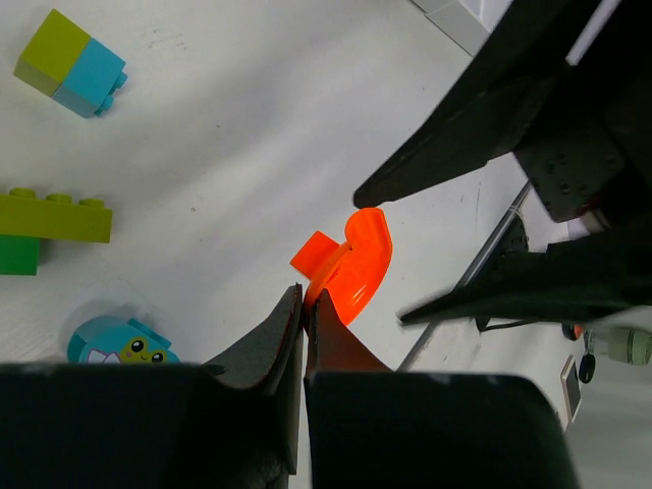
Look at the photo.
| measured depth of the surface at (x=215, y=114) | 29.0cm |
| measured depth of the surface at (x=394, y=226) | 44.1cm |
| measured depth of the surface at (x=646, y=247) | 10.3cm |
| measured depth of the surface at (x=88, y=323) | 23.6cm |
| measured depth of the surface at (x=24, y=335) | 21.9cm |
| measured depth of the surface at (x=558, y=363) | 85.7cm |
| viewer distance to the surface at (x=374, y=175) | 15.9cm |
